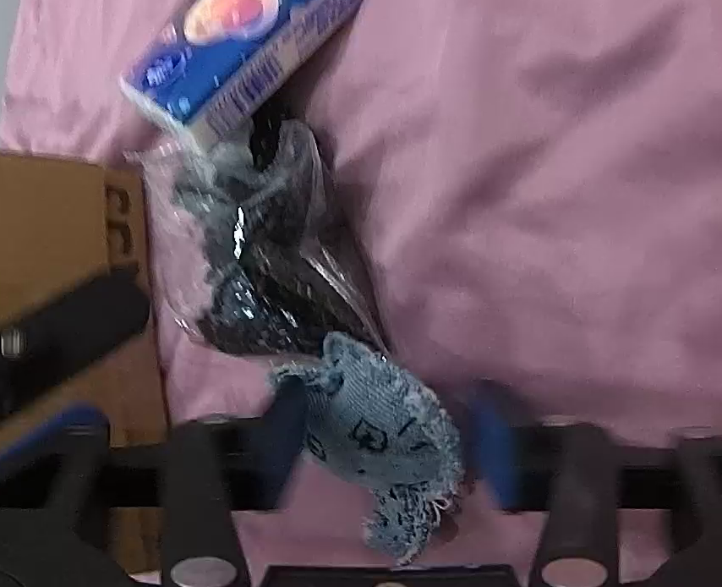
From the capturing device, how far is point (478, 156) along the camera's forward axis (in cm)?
14.7

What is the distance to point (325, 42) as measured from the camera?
0.18 metres

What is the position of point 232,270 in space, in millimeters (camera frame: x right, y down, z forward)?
(-36, -6, 172)

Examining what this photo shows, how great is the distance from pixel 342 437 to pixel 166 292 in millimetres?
155

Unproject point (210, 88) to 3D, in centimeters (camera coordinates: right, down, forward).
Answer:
(-4.2, -5.6, 16.4)

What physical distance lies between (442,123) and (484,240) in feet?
0.10

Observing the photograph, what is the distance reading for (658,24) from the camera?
0.11 m

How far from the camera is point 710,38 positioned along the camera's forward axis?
10.6cm

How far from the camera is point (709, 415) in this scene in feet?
0.37

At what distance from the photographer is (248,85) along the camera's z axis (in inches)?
6.70

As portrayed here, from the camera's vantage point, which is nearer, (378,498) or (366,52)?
(378,498)

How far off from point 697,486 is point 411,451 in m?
0.07

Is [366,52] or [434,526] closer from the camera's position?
[434,526]

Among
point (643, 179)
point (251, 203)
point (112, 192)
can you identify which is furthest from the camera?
point (112, 192)

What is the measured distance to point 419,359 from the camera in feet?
0.55

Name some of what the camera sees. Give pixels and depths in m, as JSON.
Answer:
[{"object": "purple bedsheet", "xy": [670, 64], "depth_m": 0.113}, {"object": "blue denim pouch", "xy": [386, 436], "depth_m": 0.137}]

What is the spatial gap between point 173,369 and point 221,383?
0.134ft

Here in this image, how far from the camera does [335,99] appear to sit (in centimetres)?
18.1
